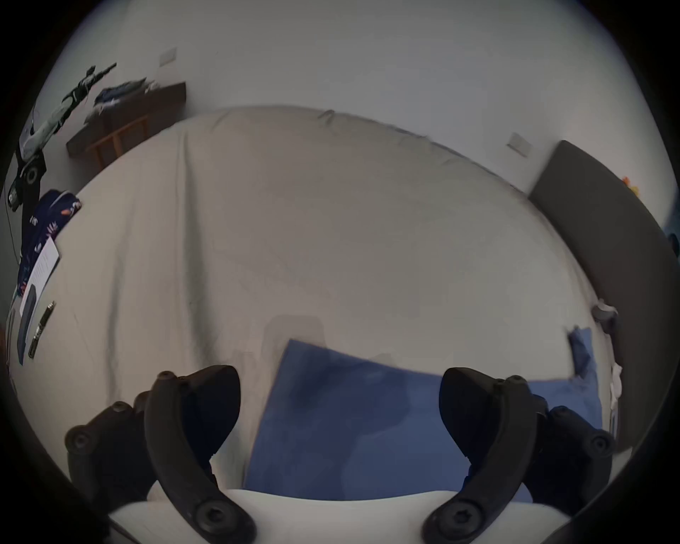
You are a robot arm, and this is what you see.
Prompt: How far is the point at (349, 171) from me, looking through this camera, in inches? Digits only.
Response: 13.3

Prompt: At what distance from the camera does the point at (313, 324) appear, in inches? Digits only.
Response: 6.3

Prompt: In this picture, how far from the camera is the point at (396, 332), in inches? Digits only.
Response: 6.7

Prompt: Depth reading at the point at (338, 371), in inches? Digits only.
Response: 5.5

